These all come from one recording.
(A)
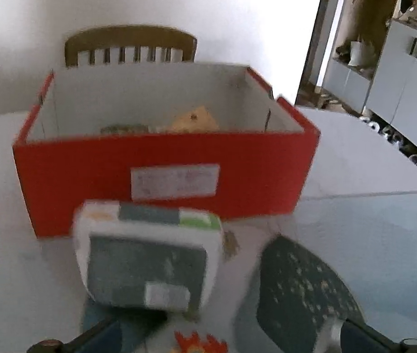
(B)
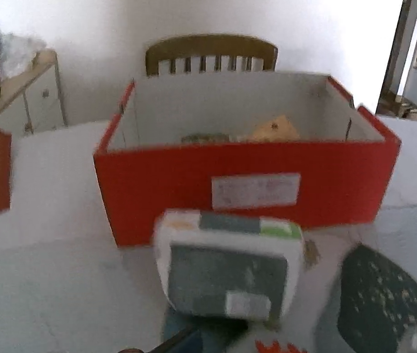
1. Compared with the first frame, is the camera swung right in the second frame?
no
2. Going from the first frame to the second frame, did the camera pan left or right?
left
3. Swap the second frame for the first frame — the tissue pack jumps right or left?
left
